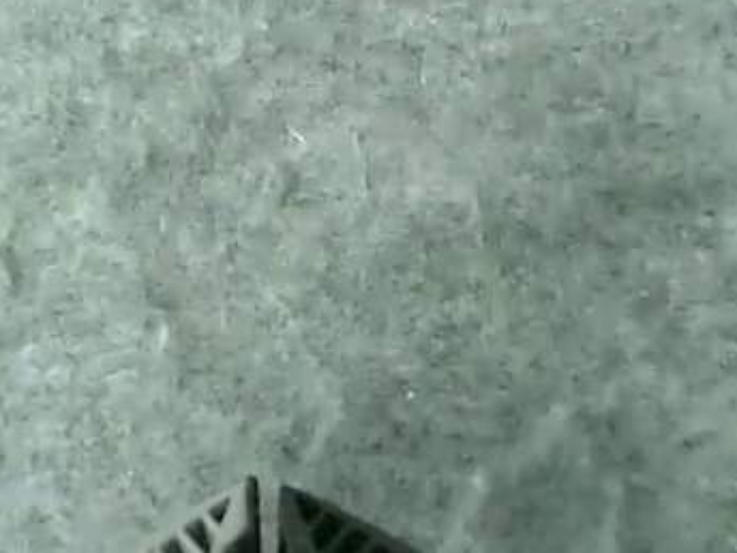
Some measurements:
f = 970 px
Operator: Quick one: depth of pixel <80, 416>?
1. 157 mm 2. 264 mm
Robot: 1.
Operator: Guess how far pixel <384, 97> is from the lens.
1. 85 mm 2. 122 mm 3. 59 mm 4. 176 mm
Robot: 4.
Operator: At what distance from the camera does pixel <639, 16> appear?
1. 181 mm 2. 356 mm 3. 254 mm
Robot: 1.
